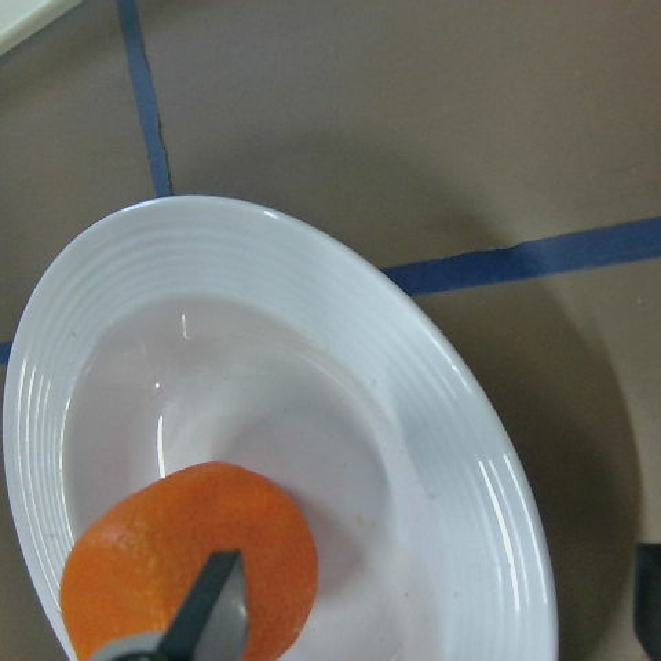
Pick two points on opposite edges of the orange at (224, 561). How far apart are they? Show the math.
Physical span: about 7.6 cm
Endpoints: (66, 561), (316, 561)
Span in pixels = 316 - 66 = 250 px
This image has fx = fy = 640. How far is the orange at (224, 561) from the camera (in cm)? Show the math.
Depth = focal length * physical span / span in pixels = 640 * 7.6 / 250 = 19.5 cm
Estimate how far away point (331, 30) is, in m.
0.192
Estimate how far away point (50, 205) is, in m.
0.271
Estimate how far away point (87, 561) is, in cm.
18.4
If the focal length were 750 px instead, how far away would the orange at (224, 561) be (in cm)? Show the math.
Depth = focal length * physical span / span in pixels = 750 * 7.6 / 250 = 22.8 cm
